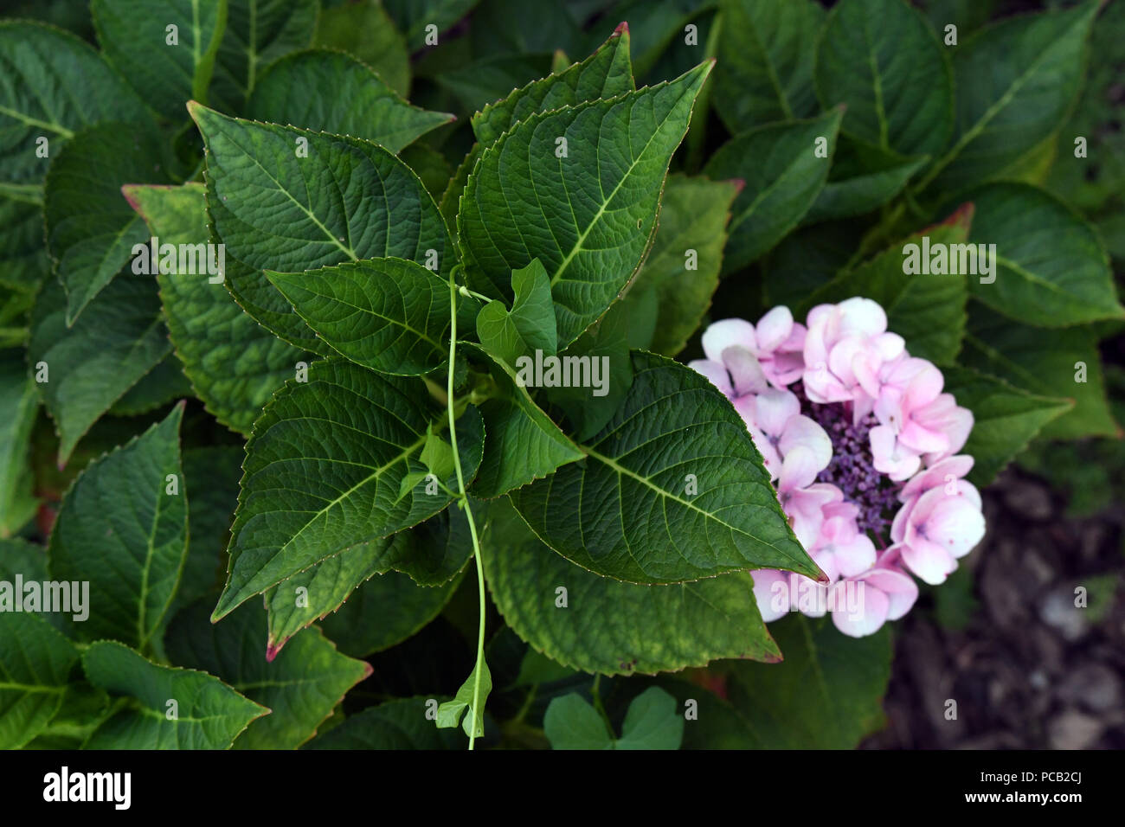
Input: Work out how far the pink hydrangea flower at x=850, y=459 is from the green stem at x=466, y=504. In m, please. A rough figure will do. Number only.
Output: 0.19
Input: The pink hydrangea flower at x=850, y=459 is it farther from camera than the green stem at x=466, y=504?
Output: yes
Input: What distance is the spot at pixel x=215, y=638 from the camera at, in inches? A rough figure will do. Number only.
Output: 24
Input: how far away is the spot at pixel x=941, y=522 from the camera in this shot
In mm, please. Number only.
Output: 561
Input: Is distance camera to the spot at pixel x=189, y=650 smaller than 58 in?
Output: yes
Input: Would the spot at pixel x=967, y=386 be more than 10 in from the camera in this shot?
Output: yes
